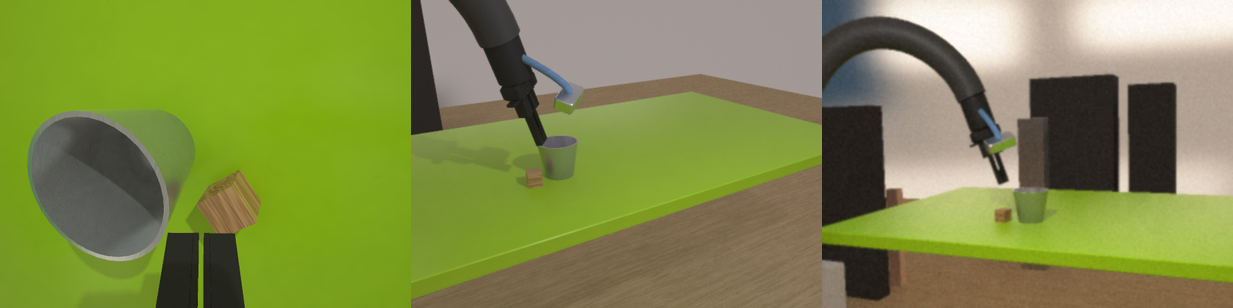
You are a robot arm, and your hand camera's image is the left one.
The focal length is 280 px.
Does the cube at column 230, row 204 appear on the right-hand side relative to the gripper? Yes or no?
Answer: yes
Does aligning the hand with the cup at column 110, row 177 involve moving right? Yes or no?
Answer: no
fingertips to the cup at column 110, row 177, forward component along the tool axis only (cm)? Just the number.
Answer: 9.5
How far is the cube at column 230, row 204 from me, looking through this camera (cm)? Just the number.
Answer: 18.5
